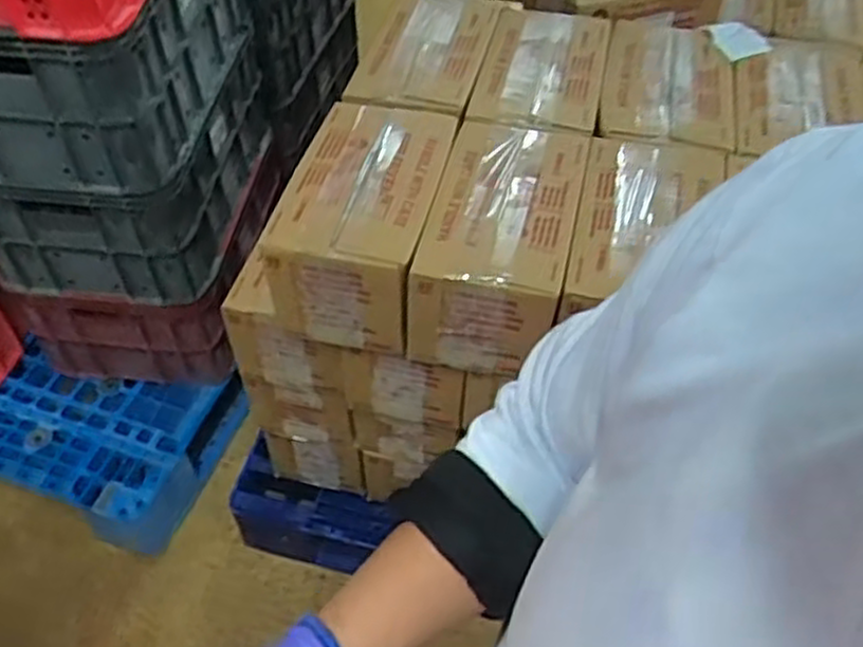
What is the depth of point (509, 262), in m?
0.95
